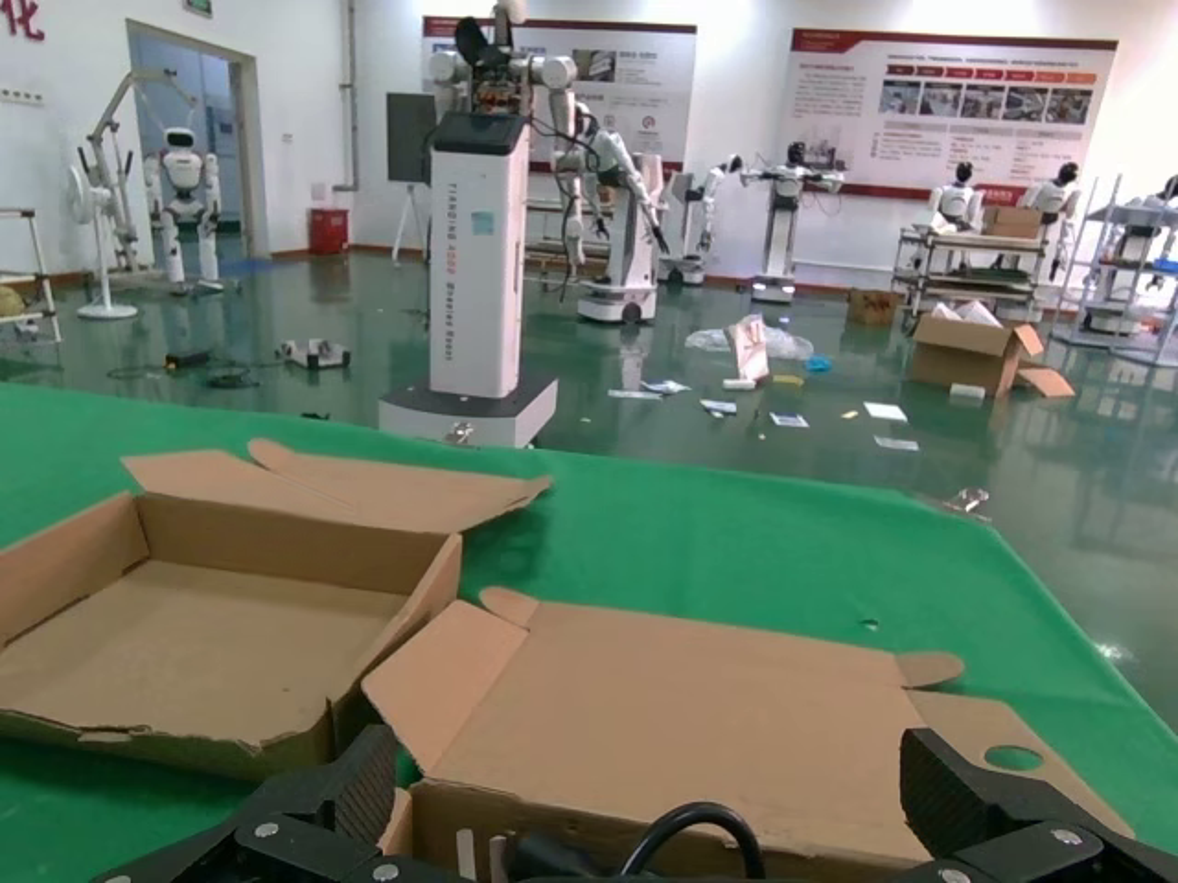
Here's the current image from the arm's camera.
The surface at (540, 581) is 0.0 inches above the table.
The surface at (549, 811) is 2.0 inches above the table.
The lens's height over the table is 11.0 inches.
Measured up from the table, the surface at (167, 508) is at 1.6 inches.
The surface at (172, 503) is 1.8 inches above the table.
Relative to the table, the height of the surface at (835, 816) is 1.6 inches.
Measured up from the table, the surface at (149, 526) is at 1.0 inches.
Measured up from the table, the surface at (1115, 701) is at 0.0 inches.
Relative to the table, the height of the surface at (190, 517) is 1.4 inches.
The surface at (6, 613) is 0.8 inches above the table.
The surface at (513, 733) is 1.6 inches above the table.
